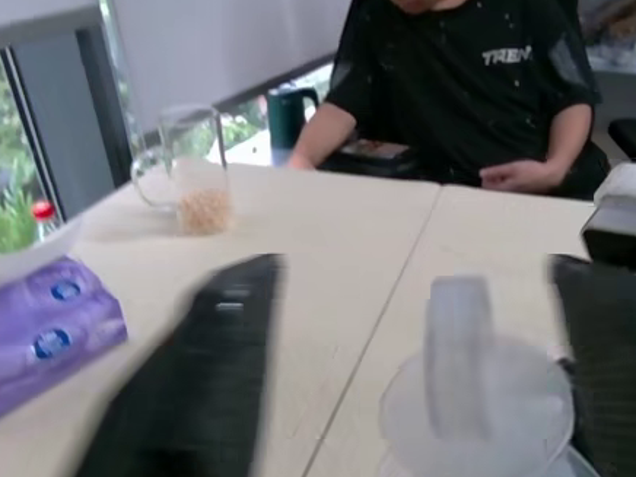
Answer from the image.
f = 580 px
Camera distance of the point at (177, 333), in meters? 0.080 meters
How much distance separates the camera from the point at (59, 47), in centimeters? 94.3 centimeters
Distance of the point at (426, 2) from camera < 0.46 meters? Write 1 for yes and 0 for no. 0
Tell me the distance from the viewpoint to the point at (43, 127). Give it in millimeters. 1009 millimeters
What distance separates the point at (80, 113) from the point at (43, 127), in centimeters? 8.5 centimeters
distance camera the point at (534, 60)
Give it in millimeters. 1049 millimeters
